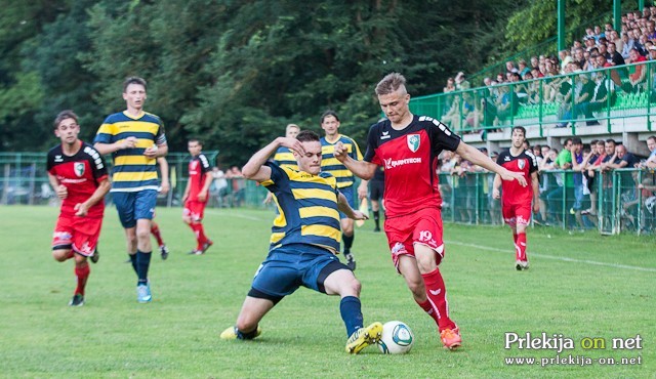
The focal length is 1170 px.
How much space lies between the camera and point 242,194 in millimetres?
46750

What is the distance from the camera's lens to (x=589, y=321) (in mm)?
10055

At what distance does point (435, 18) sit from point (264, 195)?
33.6ft

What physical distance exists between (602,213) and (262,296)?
1403cm

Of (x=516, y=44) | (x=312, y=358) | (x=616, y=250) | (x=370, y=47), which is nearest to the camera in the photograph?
(x=312, y=358)

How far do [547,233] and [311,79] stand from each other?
2649 cm

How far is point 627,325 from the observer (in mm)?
9750

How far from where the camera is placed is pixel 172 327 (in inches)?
409

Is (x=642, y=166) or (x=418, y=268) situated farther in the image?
(x=642, y=166)

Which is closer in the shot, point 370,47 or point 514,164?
point 514,164

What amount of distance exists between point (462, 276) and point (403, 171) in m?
6.18

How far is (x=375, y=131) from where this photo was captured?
30.3ft

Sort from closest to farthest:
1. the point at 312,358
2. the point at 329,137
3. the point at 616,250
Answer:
1. the point at 312,358
2. the point at 329,137
3. the point at 616,250

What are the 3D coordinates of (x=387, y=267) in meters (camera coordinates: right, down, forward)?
(0.86, 1.12, 16.72)

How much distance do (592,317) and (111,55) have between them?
1692 inches

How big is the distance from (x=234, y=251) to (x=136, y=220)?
786 centimetres

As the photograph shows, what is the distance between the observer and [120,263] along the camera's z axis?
61.5 feet

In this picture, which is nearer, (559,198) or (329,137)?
(329,137)

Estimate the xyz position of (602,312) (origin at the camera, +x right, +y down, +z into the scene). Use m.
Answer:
(2.51, 1.13, 10.70)

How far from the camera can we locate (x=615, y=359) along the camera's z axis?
7953 millimetres

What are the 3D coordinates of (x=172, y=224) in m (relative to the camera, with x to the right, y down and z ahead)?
(-4.15, 0.94, 31.20)

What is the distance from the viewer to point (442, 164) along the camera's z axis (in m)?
30.1

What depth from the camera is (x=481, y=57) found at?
45094 mm
